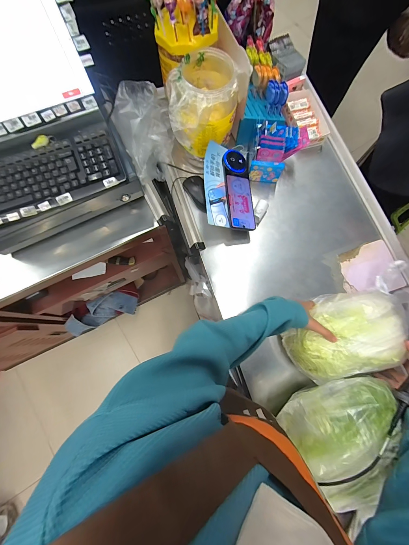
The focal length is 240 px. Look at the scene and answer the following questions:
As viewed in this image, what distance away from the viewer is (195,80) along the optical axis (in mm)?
604

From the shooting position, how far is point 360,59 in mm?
1011

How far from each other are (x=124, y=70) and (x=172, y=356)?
0.684 m

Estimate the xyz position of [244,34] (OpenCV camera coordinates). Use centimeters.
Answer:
(12.3, -72.6, 73.2)

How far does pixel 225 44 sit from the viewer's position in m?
0.574

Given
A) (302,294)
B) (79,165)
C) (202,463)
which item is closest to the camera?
(202,463)

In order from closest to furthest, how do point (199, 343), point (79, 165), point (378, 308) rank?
1. point (199, 343)
2. point (378, 308)
3. point (79, 165)

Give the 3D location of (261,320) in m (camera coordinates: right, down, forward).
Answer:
(0.103, 0.086, 0.431)

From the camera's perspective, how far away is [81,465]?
0.128 meters

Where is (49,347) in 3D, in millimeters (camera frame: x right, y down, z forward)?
(-830, 400, 1288)

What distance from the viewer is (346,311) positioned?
499 mm

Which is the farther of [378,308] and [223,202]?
[223,202]

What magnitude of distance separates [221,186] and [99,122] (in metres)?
0.333

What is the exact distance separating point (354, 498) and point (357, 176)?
2.532ft

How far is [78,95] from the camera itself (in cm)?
52.0

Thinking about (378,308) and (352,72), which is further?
(352,72)

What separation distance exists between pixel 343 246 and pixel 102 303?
0.960 m

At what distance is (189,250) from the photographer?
2.230 ft

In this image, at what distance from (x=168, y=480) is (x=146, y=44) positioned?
79.1cm

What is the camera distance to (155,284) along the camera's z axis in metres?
1.425

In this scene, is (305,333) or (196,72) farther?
(196,72)

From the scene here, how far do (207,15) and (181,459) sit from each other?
0.758m

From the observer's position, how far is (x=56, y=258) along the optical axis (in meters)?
0.725
